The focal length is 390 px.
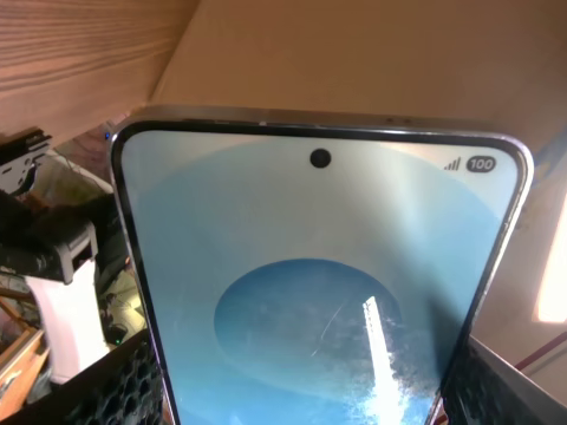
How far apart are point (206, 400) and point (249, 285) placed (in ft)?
0.125

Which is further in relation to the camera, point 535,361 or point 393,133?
point 535,361

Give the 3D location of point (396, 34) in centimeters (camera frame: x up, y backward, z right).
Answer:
(36.9, -78.1, 23.5)

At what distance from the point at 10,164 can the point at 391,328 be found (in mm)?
562

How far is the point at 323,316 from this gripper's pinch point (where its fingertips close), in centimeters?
1.9

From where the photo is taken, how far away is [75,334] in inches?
19.84

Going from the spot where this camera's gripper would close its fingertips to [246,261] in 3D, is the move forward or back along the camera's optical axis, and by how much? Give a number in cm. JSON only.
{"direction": "back", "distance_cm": 1.9}

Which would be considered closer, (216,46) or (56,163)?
(216,46)

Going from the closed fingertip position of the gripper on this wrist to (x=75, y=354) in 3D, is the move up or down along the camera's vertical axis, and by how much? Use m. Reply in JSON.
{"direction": "down", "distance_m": 0.154}

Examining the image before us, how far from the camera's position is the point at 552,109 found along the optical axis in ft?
2.729

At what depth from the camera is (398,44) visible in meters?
0.789

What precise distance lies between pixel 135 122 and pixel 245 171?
2.0 cm

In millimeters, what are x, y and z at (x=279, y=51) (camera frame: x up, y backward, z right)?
(344, -818, -8)

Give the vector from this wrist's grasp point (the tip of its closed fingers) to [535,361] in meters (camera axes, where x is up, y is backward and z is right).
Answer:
(-0.863, -2.093, 1.508)

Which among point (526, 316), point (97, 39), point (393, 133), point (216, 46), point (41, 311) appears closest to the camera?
point (393, 133)

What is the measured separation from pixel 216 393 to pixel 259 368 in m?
0.014

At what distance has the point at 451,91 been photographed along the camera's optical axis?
2.715 ft

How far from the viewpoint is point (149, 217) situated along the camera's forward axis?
0.239 feet

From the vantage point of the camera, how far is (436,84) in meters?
0.823

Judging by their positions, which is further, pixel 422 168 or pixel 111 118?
pixel 111 118

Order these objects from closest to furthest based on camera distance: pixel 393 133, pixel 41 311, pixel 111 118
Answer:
1. pixel 393 133
2. pixel 41 311
3. pixel 111 118

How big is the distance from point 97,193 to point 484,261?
7.750ft

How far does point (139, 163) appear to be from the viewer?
0.068m

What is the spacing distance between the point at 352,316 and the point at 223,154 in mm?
43

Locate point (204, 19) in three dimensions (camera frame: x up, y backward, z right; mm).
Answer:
(403, -806, -163)

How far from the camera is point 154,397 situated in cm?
8.8

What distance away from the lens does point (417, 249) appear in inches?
2.86
